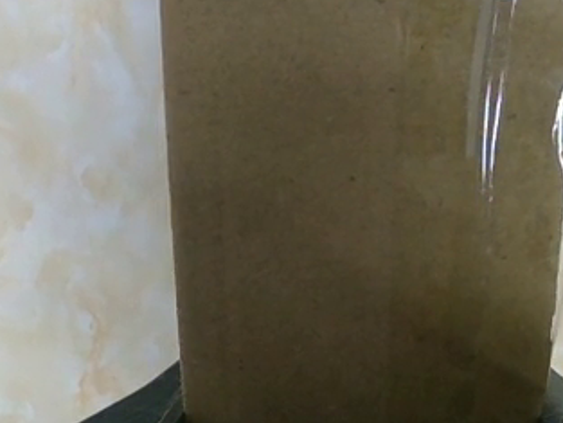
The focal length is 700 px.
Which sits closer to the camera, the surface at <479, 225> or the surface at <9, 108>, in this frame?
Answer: the surface at <479, 225>
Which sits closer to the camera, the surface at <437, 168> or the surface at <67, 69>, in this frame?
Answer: the surface at <437, 168>
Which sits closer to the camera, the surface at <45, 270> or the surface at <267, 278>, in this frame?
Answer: the surface at <267, 278>
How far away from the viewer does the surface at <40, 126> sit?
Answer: about 7.8 inches
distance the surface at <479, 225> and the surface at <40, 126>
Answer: about 5.7 inches
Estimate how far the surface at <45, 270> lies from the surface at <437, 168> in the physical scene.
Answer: about 5.9 inches
